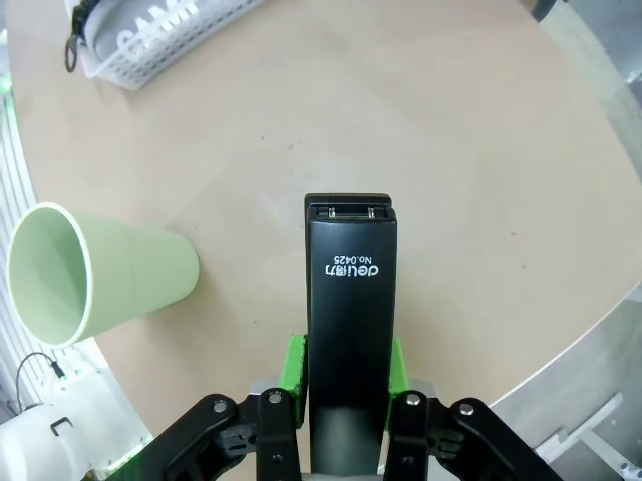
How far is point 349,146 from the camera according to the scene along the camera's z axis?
309 millimetres

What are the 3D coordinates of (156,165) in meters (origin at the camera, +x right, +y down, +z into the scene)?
(-0.164, -0.082, 0.330)

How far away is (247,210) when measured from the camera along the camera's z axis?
0.318 m

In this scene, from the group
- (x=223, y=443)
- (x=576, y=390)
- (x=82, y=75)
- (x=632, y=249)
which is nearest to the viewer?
(x=223, y=443)

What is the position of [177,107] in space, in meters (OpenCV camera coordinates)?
(-0.146, -0.142, 0.328)

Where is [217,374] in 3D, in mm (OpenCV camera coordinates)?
(-99, 120, 322)

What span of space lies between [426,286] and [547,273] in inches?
4.71

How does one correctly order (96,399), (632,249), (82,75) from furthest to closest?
(96,399) > (82,75) > (632,249)

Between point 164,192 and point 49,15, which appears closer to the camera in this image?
point 164,192

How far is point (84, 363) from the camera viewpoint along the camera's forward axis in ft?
1.554

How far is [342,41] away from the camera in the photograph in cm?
31.2

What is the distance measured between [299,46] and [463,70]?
161mm

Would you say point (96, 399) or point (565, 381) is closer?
point (96, 399)

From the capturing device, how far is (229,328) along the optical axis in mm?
320

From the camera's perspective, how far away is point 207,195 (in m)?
0.323

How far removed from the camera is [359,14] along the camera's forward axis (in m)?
0.310

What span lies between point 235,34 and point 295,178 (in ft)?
0.570

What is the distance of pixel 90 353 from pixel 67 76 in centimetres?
41.2

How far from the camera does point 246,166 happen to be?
1.047 feet

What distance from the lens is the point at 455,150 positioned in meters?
0.300

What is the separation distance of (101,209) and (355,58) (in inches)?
11.97

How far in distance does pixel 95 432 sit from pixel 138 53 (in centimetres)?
46.8

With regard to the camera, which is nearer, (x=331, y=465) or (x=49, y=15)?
(x=331, y=465)
